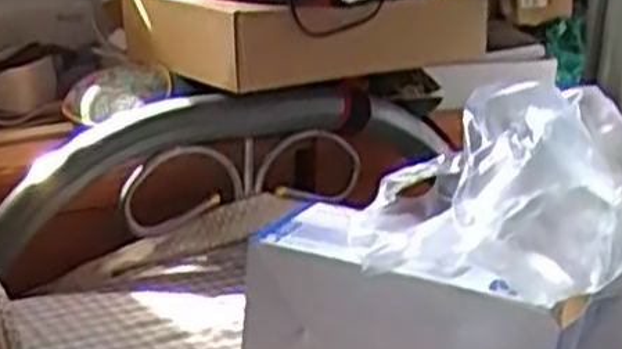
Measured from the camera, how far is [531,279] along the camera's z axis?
2.280 feet

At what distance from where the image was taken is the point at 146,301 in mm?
907

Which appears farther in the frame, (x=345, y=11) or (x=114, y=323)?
(x=345, y=11)

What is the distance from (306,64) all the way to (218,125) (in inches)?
4.73

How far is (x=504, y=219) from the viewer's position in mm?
660

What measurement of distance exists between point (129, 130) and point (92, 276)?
16.8cm

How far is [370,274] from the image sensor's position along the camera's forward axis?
72.4 centimetres

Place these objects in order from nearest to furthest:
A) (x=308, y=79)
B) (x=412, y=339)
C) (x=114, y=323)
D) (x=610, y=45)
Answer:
(x=412, y=339)
(x=114, y=323)
(x=308, y=79)
(x=610, y=45)

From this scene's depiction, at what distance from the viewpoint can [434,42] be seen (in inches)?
47.39

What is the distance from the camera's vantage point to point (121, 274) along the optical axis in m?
1.038

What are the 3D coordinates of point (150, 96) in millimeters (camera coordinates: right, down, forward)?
(-169, -82, 1035)

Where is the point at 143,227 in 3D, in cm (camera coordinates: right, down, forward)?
(-17.9, 5.7, 105.0)

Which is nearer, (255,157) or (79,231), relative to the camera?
(79,231)

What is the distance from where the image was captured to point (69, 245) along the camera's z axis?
1.021 m

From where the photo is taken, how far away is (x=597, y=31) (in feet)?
4.920

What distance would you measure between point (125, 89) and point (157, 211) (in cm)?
13.7

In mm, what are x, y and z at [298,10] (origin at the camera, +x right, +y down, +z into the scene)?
(-13, -168, 1011)

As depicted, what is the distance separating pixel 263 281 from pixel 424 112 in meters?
0.511

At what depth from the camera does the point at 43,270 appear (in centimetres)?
103.2

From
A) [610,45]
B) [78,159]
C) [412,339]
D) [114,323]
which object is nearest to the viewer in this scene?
[412,339]

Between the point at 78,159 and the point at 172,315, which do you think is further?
the point at 78,159

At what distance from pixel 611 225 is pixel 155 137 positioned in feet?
1.673

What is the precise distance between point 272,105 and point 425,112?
0.242 metres
